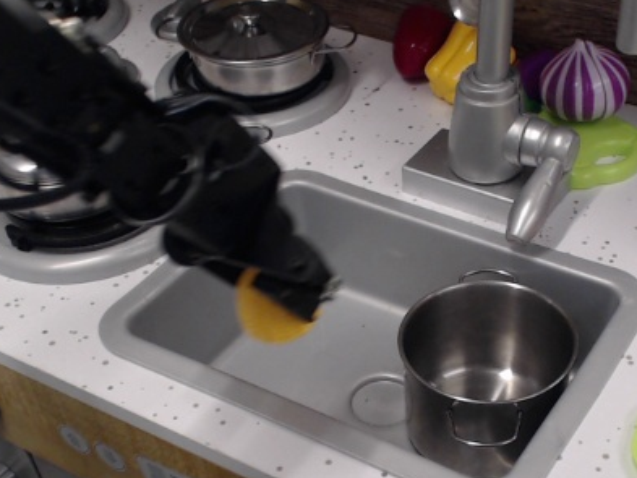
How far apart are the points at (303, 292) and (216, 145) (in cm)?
7.8
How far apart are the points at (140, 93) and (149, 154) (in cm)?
2.3
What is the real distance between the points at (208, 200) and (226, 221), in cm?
1.5
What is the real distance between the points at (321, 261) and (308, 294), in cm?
2.3
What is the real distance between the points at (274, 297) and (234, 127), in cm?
7.2
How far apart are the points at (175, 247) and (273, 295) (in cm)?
5.5
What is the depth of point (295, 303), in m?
0.420
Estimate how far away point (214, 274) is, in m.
0.449
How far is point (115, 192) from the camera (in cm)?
34.4
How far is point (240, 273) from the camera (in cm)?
46.5
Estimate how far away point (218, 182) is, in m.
0.377
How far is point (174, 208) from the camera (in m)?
0.357
